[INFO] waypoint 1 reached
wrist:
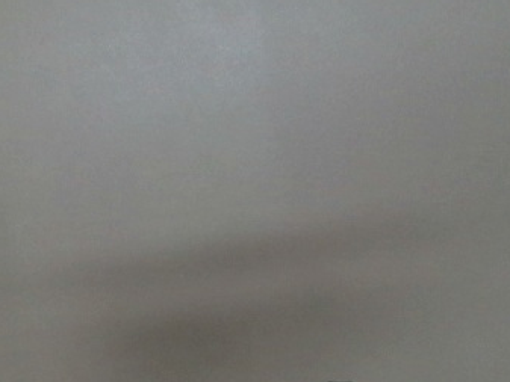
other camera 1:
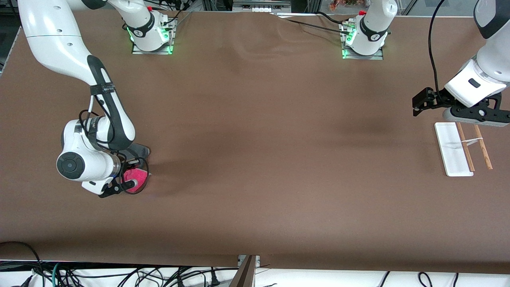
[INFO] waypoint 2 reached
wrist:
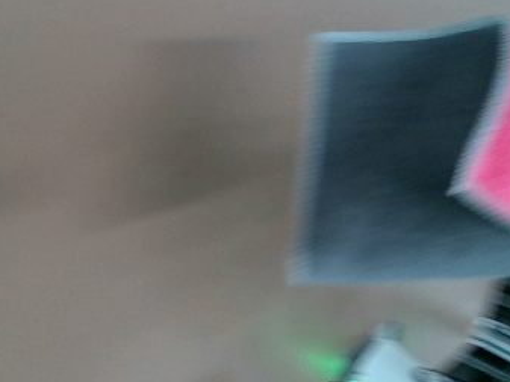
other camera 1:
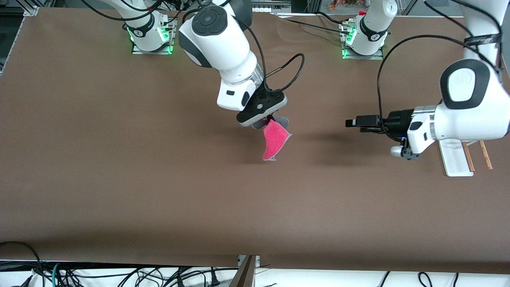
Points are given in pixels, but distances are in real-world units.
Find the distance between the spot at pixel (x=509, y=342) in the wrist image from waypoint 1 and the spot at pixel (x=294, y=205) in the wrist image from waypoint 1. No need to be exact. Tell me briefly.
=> Looks like 241mm.
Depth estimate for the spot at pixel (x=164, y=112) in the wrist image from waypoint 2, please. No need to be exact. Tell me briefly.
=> 535mm.
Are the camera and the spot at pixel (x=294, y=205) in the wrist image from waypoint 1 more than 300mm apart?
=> Yep
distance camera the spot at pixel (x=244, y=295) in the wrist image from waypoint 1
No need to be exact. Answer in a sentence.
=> That's 559mm.
